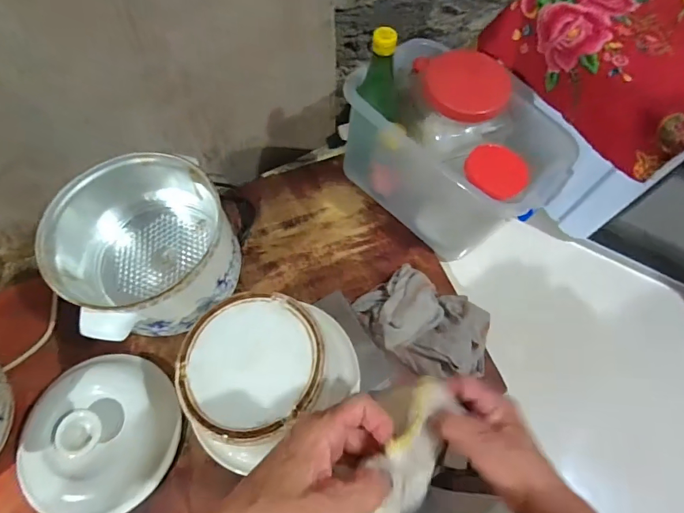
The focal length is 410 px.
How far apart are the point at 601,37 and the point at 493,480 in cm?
60.1

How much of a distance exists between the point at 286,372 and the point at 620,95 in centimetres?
56.7

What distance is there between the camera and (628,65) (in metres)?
0.558

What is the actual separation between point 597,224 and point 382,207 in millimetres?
358

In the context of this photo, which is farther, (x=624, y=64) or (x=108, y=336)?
(x=624, y=64)

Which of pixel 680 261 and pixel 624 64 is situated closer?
pixel 624 64

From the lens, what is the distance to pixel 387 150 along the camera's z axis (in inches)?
24.90

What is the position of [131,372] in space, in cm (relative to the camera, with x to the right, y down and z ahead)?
(-29.8, 16.5, 58.7)

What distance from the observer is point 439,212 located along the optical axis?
0.642 metres

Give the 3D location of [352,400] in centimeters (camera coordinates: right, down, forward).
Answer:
(0.8, 10.4, 29.9)

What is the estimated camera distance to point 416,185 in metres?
0.640

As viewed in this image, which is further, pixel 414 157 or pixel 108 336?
pixel 414 157

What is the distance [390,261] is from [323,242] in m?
0.119

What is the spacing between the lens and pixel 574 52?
0.594m

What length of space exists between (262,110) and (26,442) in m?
0.626

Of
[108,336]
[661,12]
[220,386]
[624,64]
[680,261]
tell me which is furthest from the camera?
[680,261]

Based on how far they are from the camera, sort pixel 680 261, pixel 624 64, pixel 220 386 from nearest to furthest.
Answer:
pixel 220 386 → pixel 624 64 → pixel 680 261

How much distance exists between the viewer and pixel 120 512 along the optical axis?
1.725 ft

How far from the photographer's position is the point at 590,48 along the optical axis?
0.581 meters

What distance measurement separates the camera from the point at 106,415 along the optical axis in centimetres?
56.4

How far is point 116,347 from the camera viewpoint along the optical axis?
636mm

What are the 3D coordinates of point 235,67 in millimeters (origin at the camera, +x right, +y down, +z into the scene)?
(-176, -314, 686)

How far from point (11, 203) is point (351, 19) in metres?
0.772
